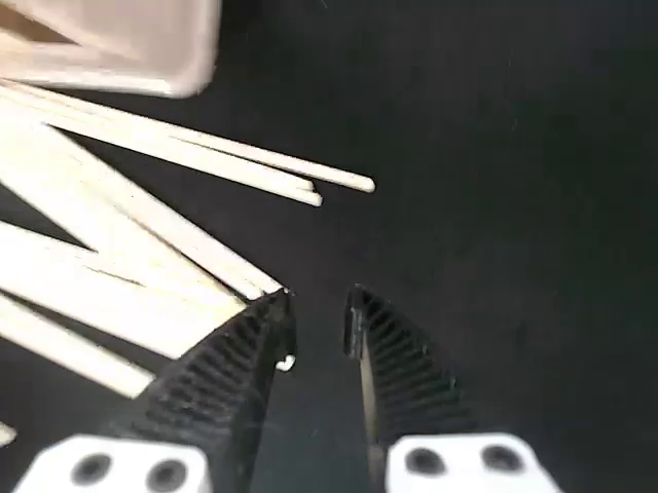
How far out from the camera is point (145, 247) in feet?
0.807

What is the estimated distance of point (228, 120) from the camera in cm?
23.8

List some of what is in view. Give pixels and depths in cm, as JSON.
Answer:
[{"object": "chopsticks", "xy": [154, 256], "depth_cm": 24.7}]

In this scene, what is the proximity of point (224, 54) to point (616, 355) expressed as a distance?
0.831ft

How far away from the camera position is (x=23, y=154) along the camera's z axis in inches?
9.34

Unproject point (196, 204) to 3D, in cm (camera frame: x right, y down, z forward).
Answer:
(-6.6, -1.8, 24.4)

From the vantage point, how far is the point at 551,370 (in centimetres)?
24.6

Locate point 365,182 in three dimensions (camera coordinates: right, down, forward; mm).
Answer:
(21, -30, 237)

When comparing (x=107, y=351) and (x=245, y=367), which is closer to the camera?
(x=245, y=367)

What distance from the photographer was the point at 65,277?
249 millimetres

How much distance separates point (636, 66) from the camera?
225mm

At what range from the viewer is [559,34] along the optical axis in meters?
0.225

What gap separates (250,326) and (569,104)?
19.8 centimetres

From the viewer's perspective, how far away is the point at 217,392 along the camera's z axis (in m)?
0.094

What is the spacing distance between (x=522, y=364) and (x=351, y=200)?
0.124 m

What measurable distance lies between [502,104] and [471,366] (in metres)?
0.135

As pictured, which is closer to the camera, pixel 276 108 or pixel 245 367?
pixel 245 367
